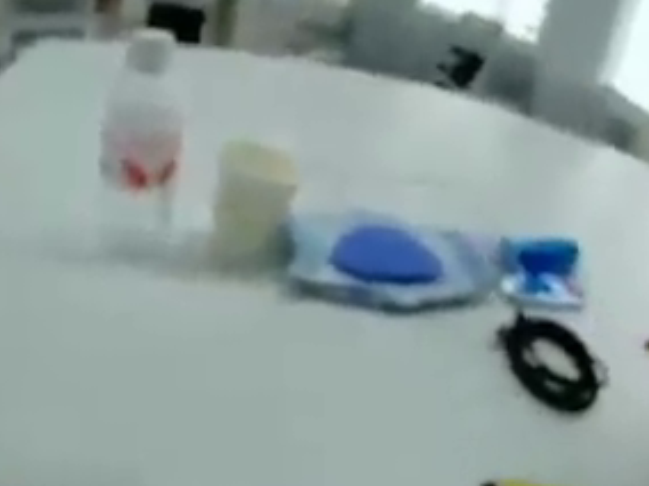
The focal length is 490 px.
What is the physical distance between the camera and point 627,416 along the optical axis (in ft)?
1.221

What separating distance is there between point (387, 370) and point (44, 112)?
0.542 m

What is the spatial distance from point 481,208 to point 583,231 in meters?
0.222

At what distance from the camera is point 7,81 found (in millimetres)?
635

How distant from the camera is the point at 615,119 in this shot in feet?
7.759

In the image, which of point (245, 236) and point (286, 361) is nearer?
point (286, 361)

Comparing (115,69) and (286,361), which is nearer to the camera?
(286,361)

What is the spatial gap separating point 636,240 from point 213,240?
78.9 centimetres

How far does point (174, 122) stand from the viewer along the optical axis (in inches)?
13.02

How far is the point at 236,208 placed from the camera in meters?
0.372

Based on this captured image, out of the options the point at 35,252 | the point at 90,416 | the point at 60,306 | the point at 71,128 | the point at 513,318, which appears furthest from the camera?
the point at 71,128

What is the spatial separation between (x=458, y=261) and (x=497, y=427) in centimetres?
18.8

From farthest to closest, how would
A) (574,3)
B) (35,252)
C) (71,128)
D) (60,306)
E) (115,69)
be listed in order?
1. (574,3)
2. (115,69)
3. (71,128)
4. (35,252)
5. (60,306)

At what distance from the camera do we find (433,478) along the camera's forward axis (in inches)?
10.73

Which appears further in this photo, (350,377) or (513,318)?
(513,318)

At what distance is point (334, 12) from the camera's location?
3058 mm

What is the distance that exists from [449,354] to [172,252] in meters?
0.239

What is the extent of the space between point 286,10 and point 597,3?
2.051 meters

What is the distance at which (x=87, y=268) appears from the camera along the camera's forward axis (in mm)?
340

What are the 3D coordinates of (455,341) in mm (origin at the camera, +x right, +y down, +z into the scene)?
(112, 79, 390)

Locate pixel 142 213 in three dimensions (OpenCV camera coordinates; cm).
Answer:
(-13.6, -2.4, 34.9)

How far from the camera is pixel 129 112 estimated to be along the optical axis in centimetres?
30.8

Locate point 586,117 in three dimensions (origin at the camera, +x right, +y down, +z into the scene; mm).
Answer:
(1021, -491, 1633)
